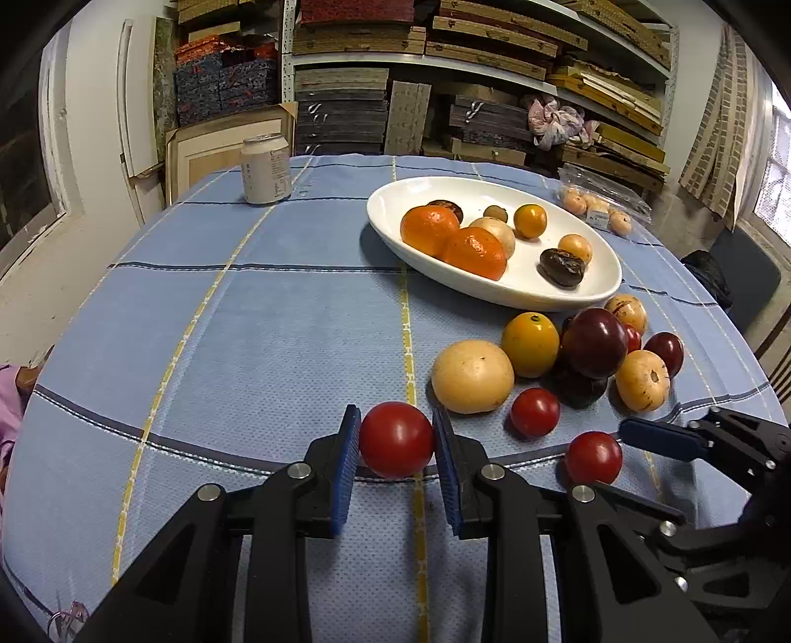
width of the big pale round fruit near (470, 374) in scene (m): 0.043
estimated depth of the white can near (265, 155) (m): 0.291
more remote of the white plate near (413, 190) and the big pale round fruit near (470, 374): white plate
